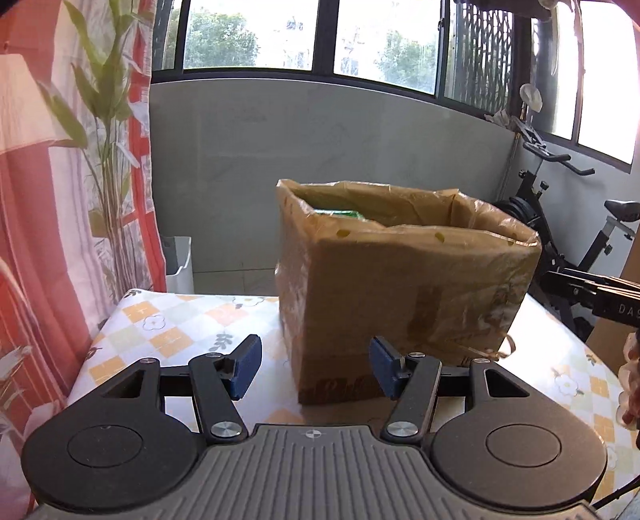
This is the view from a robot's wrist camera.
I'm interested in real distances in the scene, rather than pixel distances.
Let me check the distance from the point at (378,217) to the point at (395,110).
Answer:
It comes to 1.241 meters.
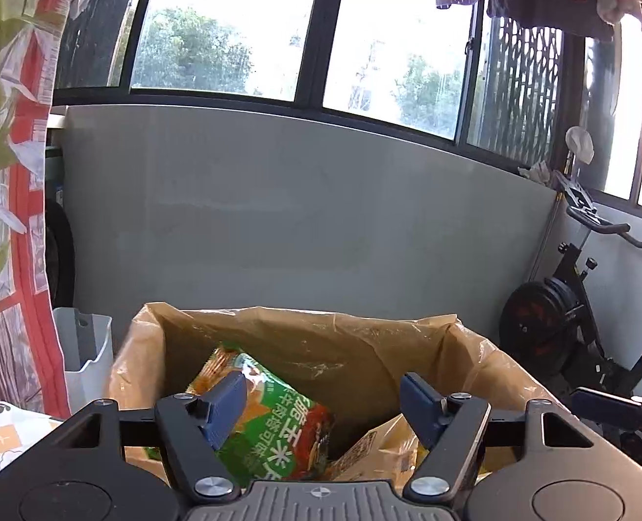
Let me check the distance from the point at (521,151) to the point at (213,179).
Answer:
It comes to 1.623 meters.
